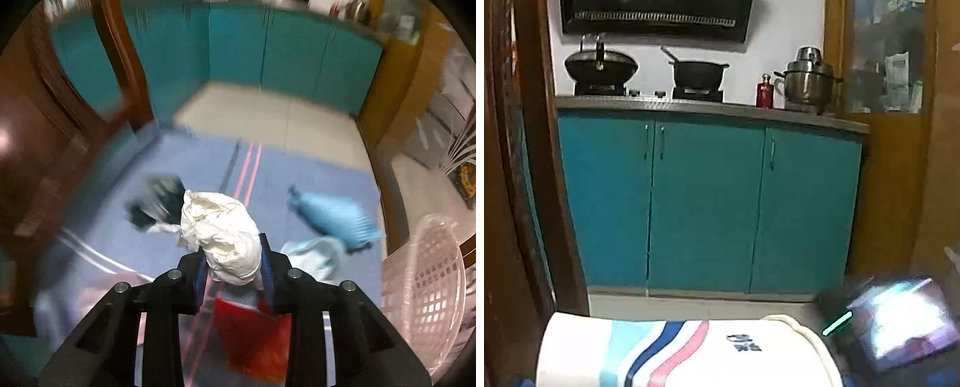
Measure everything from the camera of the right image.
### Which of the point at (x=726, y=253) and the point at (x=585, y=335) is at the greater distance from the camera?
The point at (x=726, y=253).

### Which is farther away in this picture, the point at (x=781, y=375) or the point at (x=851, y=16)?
The point at (x=851, y=16).

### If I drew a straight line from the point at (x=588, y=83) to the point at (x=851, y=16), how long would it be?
About 1.33 m.

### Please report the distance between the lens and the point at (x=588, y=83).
About 1.69 m.

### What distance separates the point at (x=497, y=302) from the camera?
About 0.22 m.

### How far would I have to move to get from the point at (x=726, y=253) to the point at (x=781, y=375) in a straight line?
About 1.61 m.

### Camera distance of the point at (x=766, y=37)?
About 2.09 m.

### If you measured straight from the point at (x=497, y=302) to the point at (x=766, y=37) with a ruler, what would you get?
About 2.09 m.

